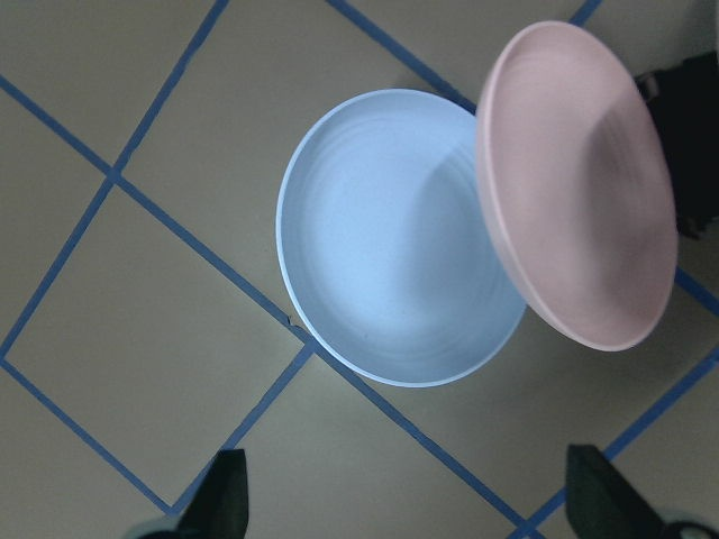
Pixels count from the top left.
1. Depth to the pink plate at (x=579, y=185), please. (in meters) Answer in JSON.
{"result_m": 0.348}
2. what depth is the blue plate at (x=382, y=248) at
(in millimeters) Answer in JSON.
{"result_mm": 388}
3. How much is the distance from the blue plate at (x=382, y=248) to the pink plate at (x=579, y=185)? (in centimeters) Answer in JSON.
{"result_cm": 14.1}
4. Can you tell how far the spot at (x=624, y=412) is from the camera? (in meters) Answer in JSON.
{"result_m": 0.419}
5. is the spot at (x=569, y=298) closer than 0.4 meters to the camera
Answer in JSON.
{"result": true}
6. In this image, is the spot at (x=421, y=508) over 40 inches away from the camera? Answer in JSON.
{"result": false}
